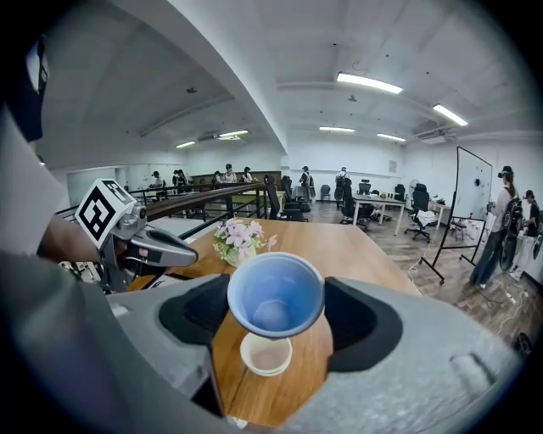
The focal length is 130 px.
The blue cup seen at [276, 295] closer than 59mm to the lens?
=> no
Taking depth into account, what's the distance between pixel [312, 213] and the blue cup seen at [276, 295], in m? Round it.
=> The distance is about 4.23m.
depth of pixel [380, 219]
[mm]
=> Somewhere near 2915mm.
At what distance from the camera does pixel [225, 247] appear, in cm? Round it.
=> That's 40cm.
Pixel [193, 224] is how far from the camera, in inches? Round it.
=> Estimated at 115in.
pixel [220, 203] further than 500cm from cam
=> no
